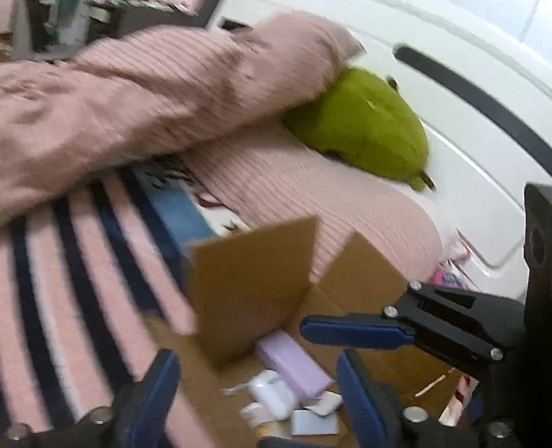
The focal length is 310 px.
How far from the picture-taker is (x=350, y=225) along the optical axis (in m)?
0.448

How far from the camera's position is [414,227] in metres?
0.499

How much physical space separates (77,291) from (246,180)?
12.39 inches

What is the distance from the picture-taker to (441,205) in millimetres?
655

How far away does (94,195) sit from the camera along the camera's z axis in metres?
0.429

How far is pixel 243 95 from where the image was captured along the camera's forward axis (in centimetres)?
48.6

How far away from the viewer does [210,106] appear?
0.471 meters

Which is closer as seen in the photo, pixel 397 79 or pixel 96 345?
pixel 96 345

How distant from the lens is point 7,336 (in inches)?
8.39

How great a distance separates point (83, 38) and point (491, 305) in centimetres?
263.2

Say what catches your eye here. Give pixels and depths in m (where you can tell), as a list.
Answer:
- green plush [365, 125]: 0.580 m
- white headboard [486, 59]
- rumpled pink duvet [58, 135]: 0.315 m
- pale purple case [295, 363]: 0.295 m

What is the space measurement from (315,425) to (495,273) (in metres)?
0.565

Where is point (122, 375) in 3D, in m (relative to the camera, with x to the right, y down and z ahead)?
(-0.149, 0.143, 0.246)

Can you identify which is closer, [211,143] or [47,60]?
[211,143]

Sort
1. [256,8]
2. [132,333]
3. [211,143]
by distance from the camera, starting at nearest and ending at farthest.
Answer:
[132,333], [211,143], [256,8]

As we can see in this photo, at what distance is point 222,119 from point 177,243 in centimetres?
22.4

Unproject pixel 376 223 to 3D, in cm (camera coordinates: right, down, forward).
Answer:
(15.5, -0.4, 46.2)

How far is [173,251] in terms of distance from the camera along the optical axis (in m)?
0.402
